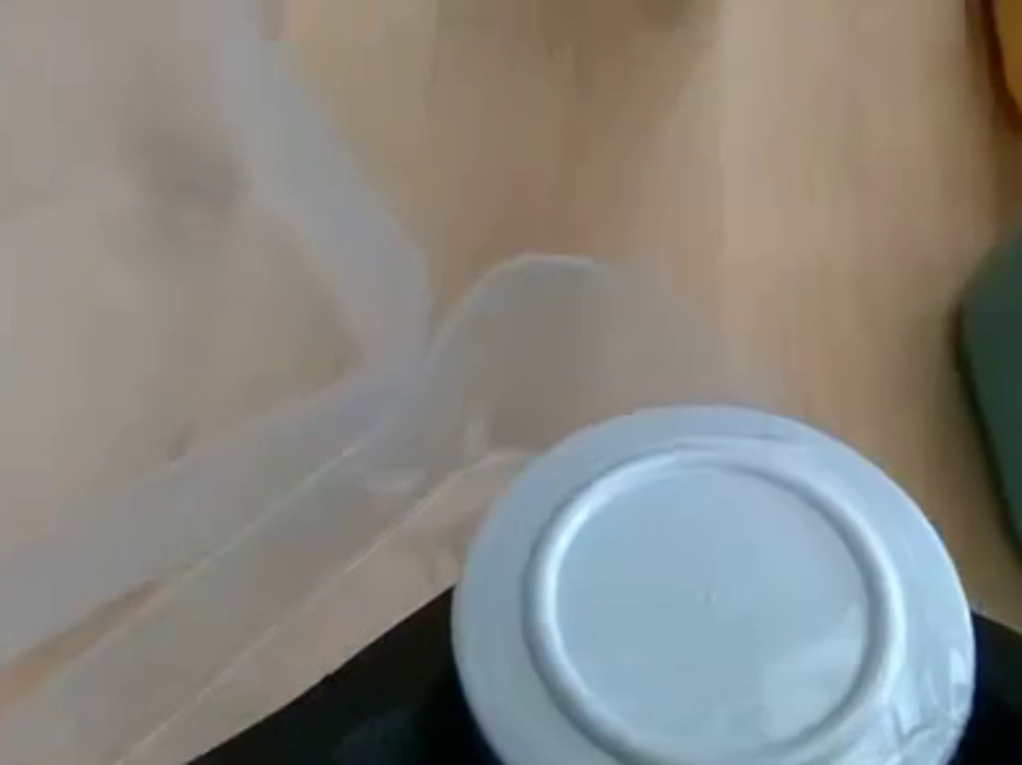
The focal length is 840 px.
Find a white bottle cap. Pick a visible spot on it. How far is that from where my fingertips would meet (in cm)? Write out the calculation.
Where the fingertips would meet: pixel (666, 611), depth ~ 10.9 cm
White bottle cap: pixel (714, 644), depth ~ 7.0 cm
Ahead = object depth - fingertip depth = 7.0 - 10.9 = -3.9 cm
Right of the fingertips ~ 0.0 cm
Down from the fingertips ~ -0.4 cm
Straight-line distance = sqrt(ahead**2 + right**2 + down**2) = sqrt((-3.9)**2 + 0.0**2 + (-0.4)**2) = 3.9 cm
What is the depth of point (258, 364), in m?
0.218
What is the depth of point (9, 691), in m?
0.186
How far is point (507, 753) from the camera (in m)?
0.068
